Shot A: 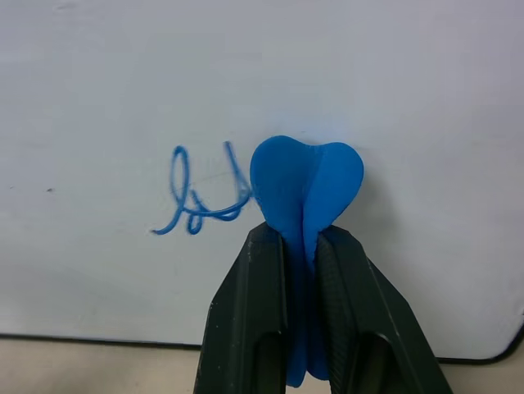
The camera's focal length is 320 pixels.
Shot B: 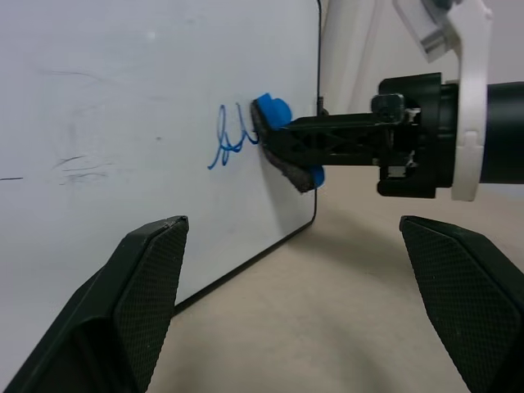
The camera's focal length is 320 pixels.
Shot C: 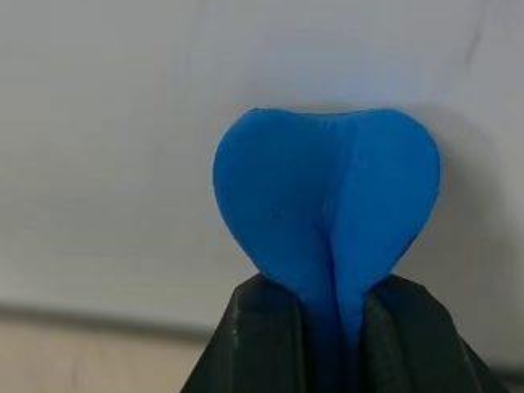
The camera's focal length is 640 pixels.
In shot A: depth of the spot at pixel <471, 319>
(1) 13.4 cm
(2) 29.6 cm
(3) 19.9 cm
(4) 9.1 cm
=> 1
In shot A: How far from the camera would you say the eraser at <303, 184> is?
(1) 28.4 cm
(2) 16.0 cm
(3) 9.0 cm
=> 3
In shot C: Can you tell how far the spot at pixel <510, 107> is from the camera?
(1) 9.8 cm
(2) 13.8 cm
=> 1
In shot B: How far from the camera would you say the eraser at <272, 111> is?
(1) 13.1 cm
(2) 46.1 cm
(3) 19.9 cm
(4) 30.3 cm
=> 3
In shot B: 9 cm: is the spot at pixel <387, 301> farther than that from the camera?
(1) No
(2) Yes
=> 2
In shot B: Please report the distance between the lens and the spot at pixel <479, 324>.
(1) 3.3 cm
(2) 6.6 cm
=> 2
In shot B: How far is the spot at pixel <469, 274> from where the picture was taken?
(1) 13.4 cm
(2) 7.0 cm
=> 2
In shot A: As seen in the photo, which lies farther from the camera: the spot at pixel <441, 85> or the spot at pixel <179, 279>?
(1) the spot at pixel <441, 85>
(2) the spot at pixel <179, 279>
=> 2
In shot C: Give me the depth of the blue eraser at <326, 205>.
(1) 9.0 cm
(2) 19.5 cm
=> 1
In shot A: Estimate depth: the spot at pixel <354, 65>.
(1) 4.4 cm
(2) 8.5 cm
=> 2
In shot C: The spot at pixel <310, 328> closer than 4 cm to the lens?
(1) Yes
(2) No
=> 2
